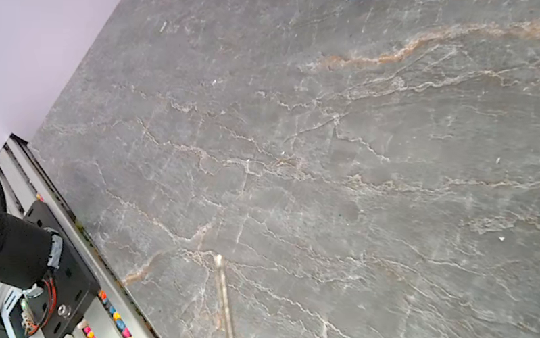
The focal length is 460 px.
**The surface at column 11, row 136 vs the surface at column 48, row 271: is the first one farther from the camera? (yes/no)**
yes

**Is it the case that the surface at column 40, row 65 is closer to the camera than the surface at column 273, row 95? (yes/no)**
no

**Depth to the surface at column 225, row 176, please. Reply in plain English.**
The surface at column 225, row 176 appears at a camera distance of 38.3cm.

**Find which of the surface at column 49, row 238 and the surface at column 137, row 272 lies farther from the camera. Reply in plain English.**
Between the surface at column 137, row 272 and the surface at column 49, row 238, the one that lies farther from the camera is the surface at column 49, row 238.

